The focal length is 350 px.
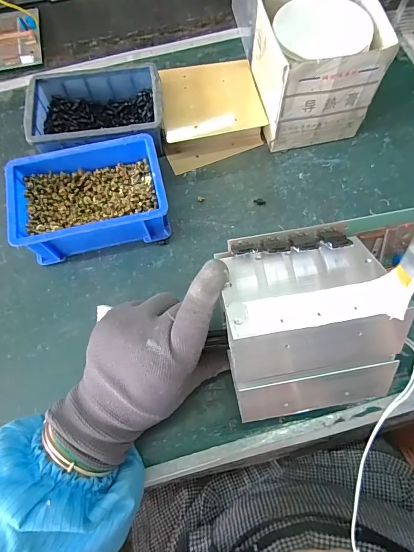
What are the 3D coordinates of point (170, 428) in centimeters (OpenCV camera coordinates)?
(-3.1, 13.3, 30.3)

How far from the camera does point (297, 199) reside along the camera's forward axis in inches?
15.08

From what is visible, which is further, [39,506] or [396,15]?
[396,15]

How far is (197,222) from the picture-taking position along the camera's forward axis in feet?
1.234

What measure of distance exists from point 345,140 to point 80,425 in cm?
40.1

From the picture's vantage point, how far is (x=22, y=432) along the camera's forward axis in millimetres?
264

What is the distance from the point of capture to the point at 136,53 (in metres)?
0.471

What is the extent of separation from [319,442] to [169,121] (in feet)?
1.174

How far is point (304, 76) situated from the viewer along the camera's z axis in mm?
319

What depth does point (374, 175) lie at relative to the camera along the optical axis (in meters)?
0.391

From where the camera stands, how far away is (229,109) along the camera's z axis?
0.395 meters

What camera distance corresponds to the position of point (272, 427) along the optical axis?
29.7cm

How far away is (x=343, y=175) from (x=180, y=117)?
19.6 centimetres

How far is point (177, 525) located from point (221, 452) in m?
0.208

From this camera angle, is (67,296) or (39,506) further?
(67,296)

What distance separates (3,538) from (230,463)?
0.167 m

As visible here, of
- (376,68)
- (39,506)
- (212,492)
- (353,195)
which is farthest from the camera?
(212,492)

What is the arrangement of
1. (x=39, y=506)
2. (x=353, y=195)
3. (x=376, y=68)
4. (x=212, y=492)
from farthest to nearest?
(x=212, y=492) → (x=353, y=195) → (x=376, y=68) → (x=39, y=506)

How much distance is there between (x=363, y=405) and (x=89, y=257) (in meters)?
0.298

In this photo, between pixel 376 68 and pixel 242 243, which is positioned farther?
pixel 376 68

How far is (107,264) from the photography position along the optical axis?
361 millimetres

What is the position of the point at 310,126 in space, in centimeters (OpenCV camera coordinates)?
(11.3, -16.3, 37.9)

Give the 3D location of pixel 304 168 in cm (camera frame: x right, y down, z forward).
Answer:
(11.1, -12.2, 39.6)
